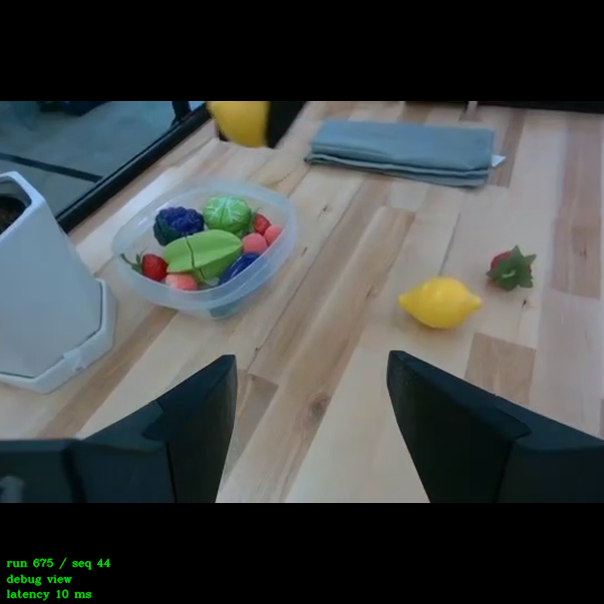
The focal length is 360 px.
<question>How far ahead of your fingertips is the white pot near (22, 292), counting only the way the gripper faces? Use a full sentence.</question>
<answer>Counting only the direction the gripper points, the white pot near (22, 292) is ahead of the jaw tips by 14.7cm.</answer>
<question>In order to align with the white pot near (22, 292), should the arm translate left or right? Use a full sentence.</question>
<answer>Relative to the end effector, the white pot near (22, 292) falls on the left.</answer>
